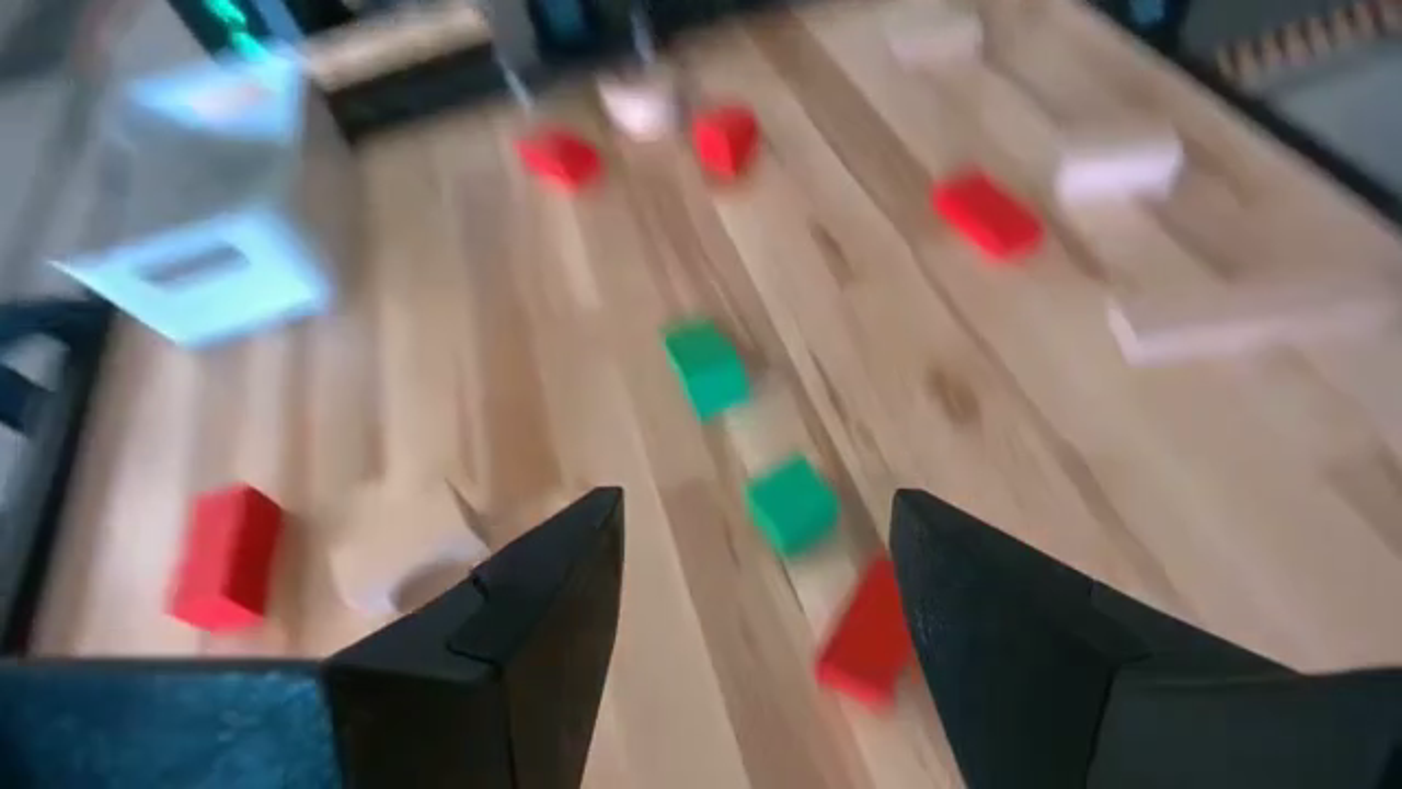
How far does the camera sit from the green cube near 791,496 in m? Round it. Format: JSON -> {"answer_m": 0.30}
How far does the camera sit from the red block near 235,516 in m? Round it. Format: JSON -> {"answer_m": 0.34}
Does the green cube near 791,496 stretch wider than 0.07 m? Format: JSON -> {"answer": false}
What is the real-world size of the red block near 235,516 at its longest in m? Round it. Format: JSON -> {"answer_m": 0.07}
